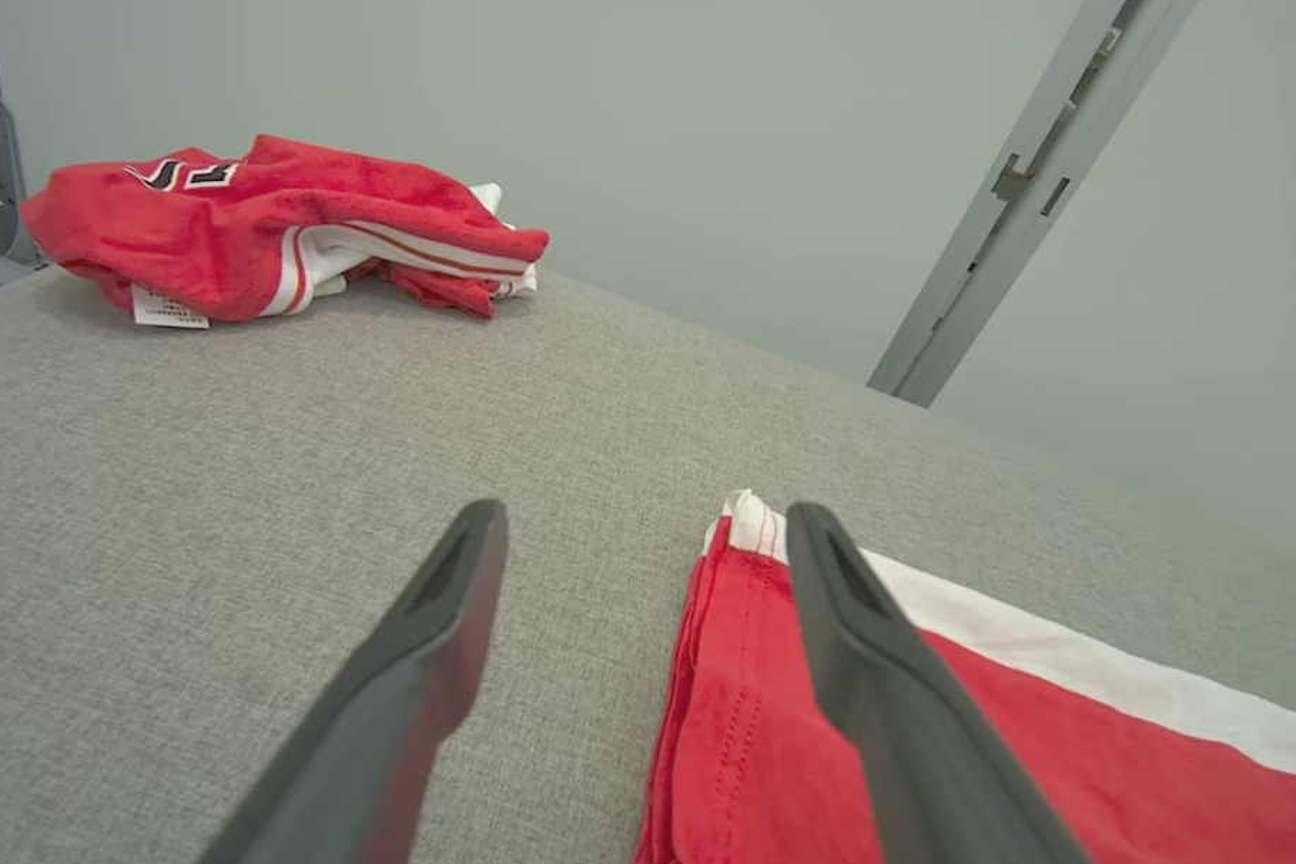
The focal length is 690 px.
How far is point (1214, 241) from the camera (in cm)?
62.0
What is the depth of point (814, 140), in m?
0.628
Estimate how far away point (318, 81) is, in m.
0.658
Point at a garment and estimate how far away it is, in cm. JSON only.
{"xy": [241, 235], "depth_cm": 27.2}
